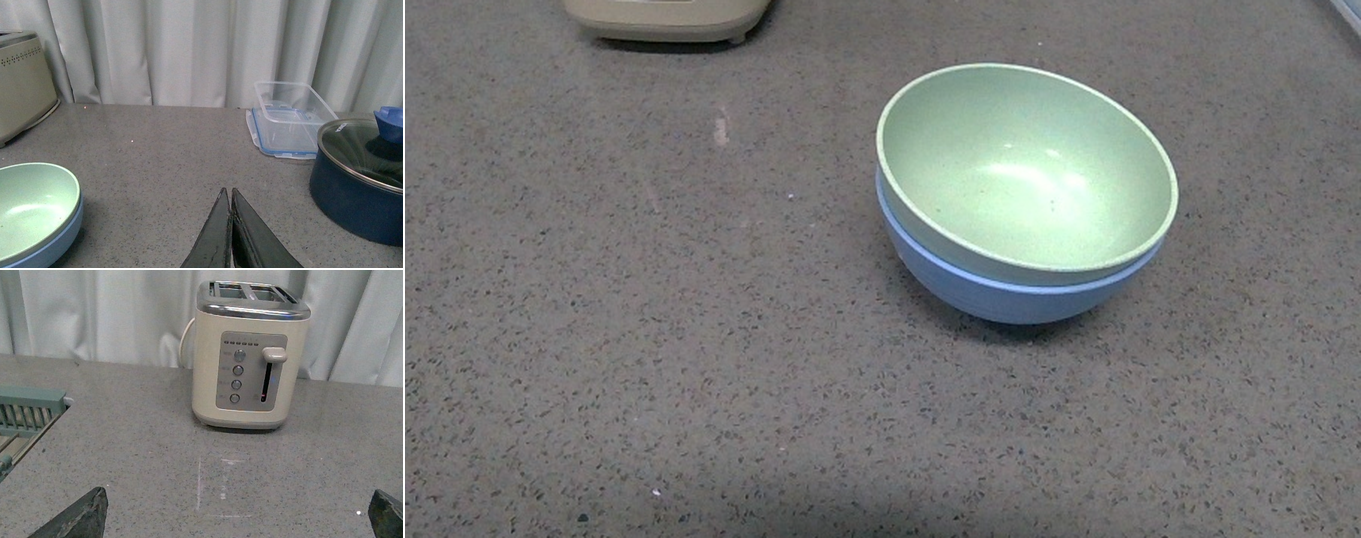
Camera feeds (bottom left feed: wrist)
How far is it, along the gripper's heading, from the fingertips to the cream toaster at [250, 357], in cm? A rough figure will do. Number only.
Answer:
34
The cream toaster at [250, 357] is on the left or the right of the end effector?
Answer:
right
